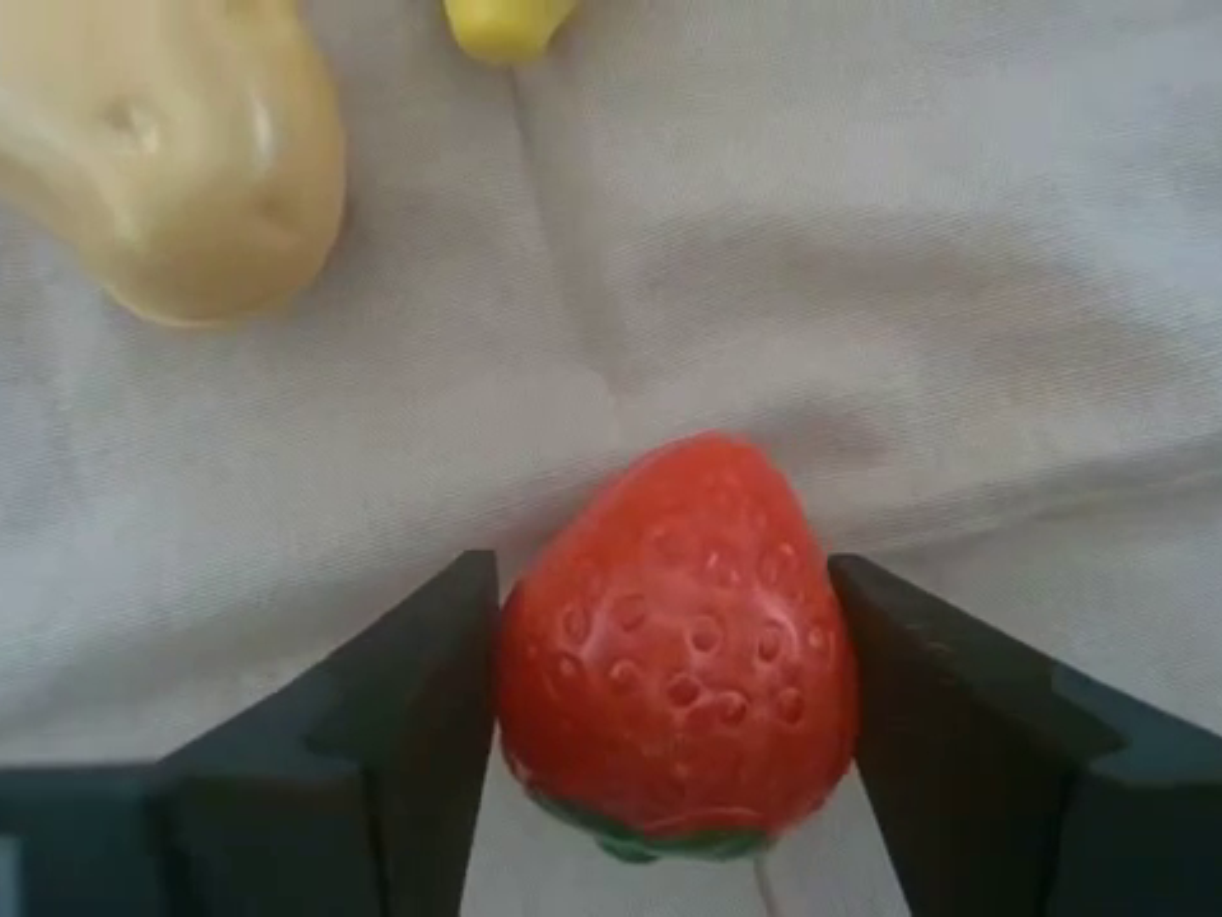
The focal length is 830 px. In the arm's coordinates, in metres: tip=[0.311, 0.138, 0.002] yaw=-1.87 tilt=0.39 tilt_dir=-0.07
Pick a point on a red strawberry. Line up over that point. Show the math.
Red strawberry: at (673, 650)
Where the gripper would land: (678, 599)
Error right in the image: about 0.000 m
Error up in the image: about -0.002 m
Image right, in the arm's axes = (cos(yaw), sin(yaw)) = (cos(-1.87), sin(-1.87)) = (-0.295, -0.956)
Image up, in the arm's axes = (-sin(yaw), cos(yaw)) = (0.956, -0.295)
Move = error right * image right + error up * image up = 0.000 * (-0.295, -0.956) + (-0.002) * (0.956, -0.295) = (-0.002, 0.001) m
Target = tip + move = (0.311, 0.138) + (-0.002, 0.001) = (0.309, 0.139) m
Distance to move = sqrt((-0.002)^2 + 0.001^2) = 0.002 m
Lined up before the move (within 0.02 m)? 0.002 < 0.02, so yes
